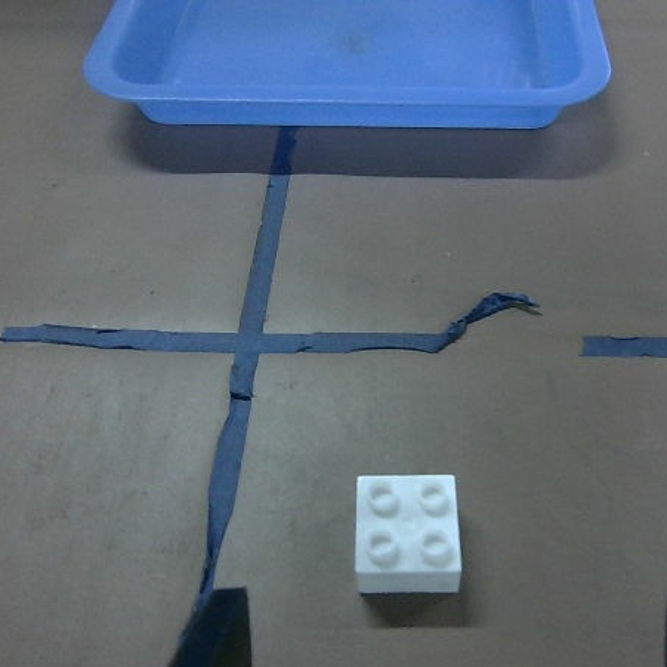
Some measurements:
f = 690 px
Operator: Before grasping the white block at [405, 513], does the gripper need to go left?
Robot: yes
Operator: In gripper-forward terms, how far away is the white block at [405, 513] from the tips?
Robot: About 5.4 centimetres.
